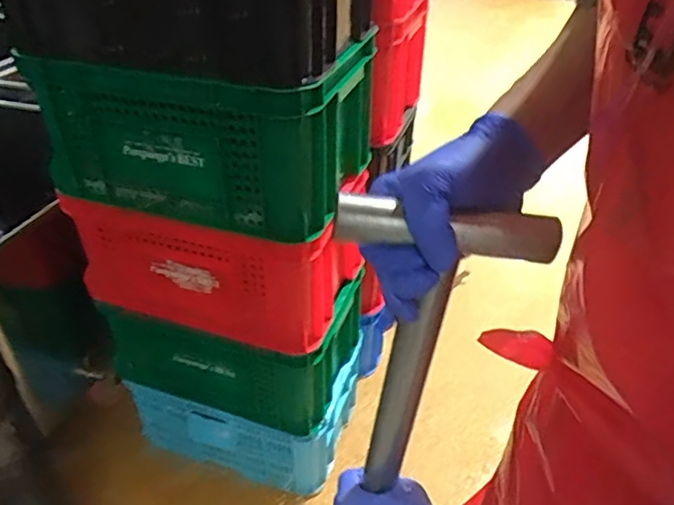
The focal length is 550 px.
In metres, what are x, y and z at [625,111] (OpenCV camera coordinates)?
(0.112, -0.055, 0.219)

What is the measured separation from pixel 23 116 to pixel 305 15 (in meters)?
1.22

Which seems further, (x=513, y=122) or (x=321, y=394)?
(x=321, y=394)

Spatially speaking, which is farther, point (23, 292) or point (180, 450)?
point (180, 450)

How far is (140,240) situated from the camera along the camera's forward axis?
1.00 meters

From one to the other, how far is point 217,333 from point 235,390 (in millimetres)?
179

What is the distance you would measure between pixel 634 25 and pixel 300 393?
0.99 m

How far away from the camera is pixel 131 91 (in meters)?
0.83

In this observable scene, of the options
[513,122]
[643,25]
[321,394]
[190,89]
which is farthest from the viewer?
[321,394]

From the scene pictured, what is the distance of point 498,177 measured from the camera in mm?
382

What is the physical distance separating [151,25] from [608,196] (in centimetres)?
66.7

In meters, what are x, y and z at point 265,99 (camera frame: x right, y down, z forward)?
(-0.095, -0.202, 0.731)

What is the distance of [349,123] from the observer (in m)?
0.92

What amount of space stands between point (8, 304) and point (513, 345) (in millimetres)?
1066

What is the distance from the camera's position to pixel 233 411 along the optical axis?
1221 millimetres

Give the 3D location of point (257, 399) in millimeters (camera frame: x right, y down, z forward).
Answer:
(-173, 320, 1196)

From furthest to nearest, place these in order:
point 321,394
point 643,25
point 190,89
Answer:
1. point 321,394
2. point 190,89
3. point 643,25

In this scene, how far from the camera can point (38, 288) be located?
1.17m

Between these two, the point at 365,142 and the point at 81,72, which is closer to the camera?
the point at 81,72

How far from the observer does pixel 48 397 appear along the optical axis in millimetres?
1202

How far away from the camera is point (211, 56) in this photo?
0.76 m

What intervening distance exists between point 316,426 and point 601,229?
1024 mm

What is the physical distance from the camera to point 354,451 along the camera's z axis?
4.620 ft
